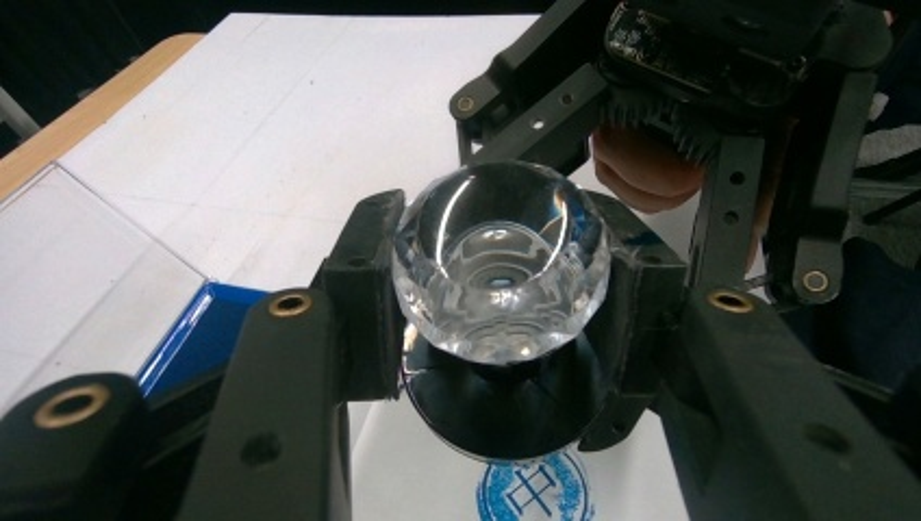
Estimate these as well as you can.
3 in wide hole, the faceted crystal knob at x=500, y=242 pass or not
Yep.
